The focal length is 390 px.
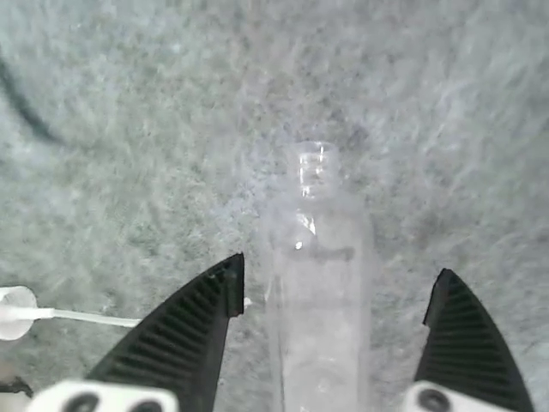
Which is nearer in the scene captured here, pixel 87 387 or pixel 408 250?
pixel 87 387

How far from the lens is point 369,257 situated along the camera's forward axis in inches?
7.09

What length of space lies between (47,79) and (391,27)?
133 millimetres

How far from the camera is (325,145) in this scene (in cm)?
16.1

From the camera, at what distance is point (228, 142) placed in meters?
0.16

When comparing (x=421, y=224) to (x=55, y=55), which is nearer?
(x=55, y=55)

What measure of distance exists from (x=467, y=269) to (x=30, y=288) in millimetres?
206

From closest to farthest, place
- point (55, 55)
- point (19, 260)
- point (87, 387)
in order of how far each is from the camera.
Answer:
point (87, 387) < point (55, 55) < point (19, 260)

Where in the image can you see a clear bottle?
[319,258]

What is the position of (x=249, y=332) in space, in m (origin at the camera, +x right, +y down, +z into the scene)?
(-0.017, 0.063, 0.196)

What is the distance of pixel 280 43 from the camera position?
148mm

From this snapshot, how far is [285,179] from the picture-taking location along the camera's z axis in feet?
0.54

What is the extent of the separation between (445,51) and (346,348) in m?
0.15

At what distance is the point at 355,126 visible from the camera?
0.16 m

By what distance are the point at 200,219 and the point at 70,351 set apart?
10.3 cm

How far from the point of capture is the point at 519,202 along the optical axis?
175 mm

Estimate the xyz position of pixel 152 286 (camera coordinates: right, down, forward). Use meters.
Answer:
(-0.061, 0.037, 0.183)

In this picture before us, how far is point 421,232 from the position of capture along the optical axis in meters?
0.18
